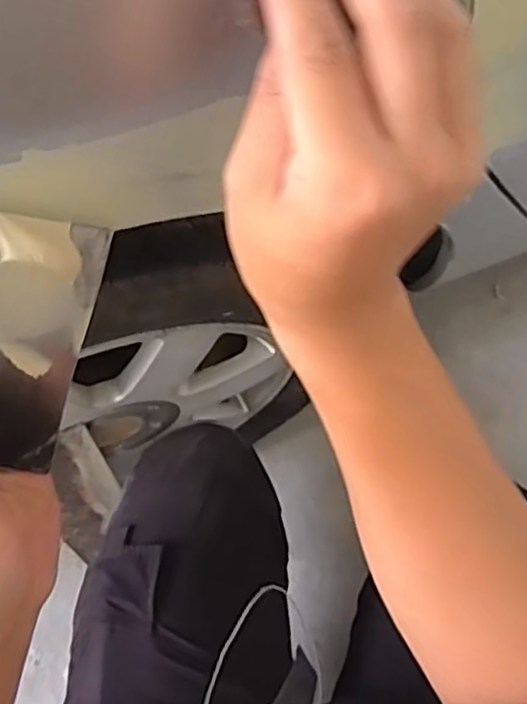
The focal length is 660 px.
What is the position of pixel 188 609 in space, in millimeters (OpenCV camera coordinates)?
(-65, 219, 597)

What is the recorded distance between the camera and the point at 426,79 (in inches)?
7.61

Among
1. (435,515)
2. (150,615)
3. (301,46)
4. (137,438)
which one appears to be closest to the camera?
(301,46)

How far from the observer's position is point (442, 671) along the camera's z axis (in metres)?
0.337

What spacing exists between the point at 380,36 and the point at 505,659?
0.899ft

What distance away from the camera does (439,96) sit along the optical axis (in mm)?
199

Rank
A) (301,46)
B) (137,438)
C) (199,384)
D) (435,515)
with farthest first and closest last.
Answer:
(137,438) → (199,384) → (435,515) → (301,46)

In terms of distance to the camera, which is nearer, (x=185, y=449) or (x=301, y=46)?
(x=301, y=46)

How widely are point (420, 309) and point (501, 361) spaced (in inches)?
5.57

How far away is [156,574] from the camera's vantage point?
0.609 metres

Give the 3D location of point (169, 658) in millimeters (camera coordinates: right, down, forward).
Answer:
(-77, 248, 570)

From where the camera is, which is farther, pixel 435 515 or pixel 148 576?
pixel 148 576

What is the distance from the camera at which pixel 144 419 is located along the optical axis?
0.708m

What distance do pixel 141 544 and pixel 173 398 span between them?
0.454 feet

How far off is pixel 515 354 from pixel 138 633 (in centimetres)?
68.8

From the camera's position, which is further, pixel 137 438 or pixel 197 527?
pixel 137 438

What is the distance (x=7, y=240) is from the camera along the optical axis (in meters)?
0.269

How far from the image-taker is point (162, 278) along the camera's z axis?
457 millimetres

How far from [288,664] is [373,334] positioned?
0.475 m

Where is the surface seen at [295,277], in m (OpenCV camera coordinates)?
(0.011, -0.026, 0.228)

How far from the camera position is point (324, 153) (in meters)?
0.192

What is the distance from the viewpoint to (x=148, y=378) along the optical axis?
0.601 metres

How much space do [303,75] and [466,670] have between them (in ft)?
0.913
